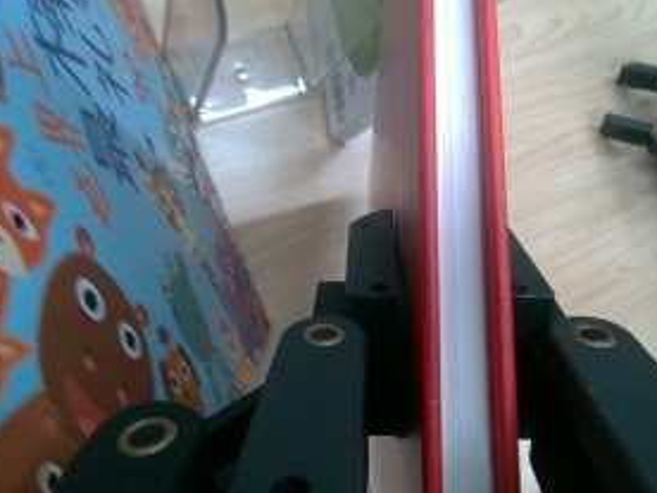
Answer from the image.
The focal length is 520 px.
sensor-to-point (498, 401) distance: 67 millimeters
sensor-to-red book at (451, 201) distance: 74 millimeters
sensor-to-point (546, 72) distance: 422 millimeters
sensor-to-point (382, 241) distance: 105 millimeters
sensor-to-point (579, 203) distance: 423 millimeters
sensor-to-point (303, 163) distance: 338 millimeters
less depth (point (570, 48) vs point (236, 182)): point (236, 182)
